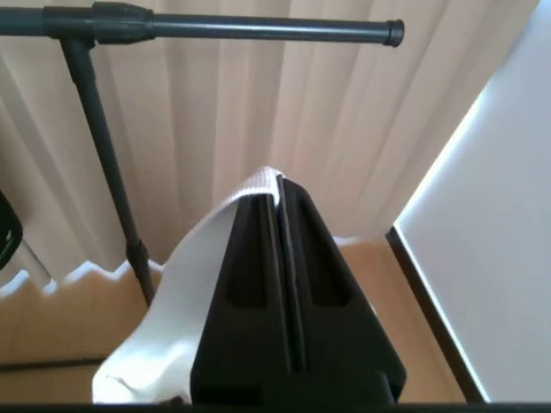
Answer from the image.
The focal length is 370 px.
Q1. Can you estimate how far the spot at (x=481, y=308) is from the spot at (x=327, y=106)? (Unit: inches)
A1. Around 30.9 inches, point to point.

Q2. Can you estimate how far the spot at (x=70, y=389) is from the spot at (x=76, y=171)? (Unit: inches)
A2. Around 28.1 inches, point to point.

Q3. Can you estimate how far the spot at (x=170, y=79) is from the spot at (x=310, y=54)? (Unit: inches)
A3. Around 13.9 inches, point to point.

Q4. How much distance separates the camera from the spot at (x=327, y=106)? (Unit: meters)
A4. About 1.066 meters from the camera.

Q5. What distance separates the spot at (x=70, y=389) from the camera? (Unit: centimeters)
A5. Close to 116.0 centimeters.

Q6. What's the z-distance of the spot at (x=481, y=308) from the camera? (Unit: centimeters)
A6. About 121.0 centimeters.

